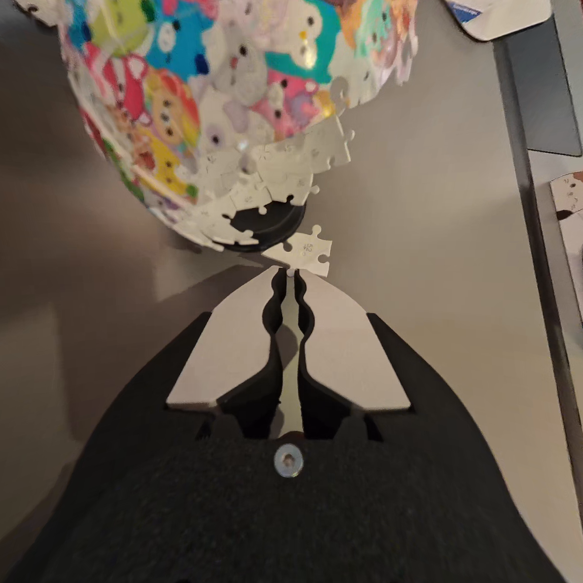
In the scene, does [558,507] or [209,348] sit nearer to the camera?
[209,348]

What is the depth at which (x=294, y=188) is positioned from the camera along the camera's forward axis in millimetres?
168

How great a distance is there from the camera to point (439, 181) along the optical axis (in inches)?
8.89

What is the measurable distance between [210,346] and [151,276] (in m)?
0.101

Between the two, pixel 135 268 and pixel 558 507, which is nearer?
pixel 135 268

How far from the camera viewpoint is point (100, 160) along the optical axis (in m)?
0.154

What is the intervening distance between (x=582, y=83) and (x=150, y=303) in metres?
0.542

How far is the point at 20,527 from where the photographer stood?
12.4 cm

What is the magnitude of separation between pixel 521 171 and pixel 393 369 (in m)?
0.316

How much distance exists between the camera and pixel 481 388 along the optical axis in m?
0.209

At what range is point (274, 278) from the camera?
0.116 m

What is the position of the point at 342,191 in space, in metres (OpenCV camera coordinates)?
(0.041, -0.081, 0.198)

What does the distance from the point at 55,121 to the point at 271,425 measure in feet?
0.766

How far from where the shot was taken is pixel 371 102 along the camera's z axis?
216 millimetres

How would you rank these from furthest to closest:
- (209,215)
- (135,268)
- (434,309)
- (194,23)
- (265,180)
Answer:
(434,309) → (265,180) → (135,268) → (209,215) → (194,23)

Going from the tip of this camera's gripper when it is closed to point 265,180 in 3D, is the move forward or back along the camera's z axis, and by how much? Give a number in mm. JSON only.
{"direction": "forward", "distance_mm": 29}

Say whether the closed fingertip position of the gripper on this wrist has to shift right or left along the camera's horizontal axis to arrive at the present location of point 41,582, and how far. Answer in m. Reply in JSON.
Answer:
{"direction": "left", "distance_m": 0.037}

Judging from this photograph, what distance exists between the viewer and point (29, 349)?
133 mm

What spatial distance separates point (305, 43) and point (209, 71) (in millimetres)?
23

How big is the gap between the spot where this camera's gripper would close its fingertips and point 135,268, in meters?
0.097

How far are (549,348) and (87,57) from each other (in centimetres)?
36.4

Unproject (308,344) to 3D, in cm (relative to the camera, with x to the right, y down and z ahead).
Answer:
(0.6, 1.8, 8.1)

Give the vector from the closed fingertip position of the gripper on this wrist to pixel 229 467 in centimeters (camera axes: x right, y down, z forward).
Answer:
(-1.2, 4.5, -9.5)

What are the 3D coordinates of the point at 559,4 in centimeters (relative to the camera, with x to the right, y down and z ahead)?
(34.0, -36.5, 31.1)

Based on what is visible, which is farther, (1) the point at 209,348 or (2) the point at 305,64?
(1) the point at 209,348

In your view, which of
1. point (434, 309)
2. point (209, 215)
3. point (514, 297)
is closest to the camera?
point (209, 215)

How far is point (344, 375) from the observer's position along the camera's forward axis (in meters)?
0.071
